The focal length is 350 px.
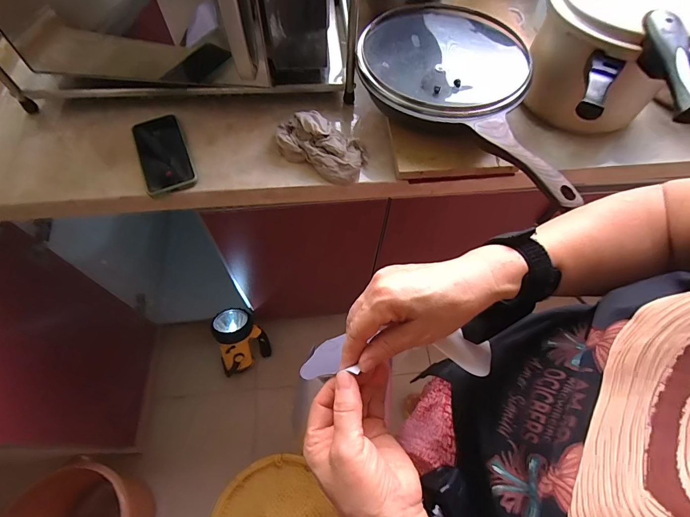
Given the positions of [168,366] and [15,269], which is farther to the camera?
[168,366]

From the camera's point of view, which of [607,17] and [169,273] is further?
[169,273]

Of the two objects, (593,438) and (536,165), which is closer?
(593,438)

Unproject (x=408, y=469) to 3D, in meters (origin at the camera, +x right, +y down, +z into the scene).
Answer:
(0.048, 0.158, 0.265)

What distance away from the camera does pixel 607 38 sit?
1.625 ft

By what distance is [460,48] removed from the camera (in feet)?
1.81

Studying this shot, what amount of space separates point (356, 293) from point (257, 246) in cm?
34.4

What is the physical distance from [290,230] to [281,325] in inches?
13.86

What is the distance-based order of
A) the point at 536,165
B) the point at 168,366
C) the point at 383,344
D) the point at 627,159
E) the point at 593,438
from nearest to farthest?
the point at 593,438
the point at 383,344
the point at 536,165
the point at 627,159
the point at 168,366

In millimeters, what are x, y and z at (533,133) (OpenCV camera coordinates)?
(336, -222, 628)

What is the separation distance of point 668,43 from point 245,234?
0.90 m

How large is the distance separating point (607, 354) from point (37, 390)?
92.4cm

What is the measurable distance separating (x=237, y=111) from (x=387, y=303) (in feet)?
1.73

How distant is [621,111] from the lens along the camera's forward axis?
0.57m

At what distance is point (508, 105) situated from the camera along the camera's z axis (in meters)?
0.53

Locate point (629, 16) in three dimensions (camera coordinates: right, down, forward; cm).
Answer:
(43.7, -37.3, 54.2)

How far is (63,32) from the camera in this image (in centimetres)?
71.2

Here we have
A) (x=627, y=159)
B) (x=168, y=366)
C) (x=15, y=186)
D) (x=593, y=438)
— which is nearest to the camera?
(x=593, y=438)

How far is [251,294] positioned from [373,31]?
740 mm

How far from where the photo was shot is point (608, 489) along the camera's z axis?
0.580 feet

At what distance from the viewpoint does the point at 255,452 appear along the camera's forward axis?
43.22 inches

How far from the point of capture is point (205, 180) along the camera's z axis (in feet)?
1.83

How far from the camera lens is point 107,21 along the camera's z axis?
0.96 meters
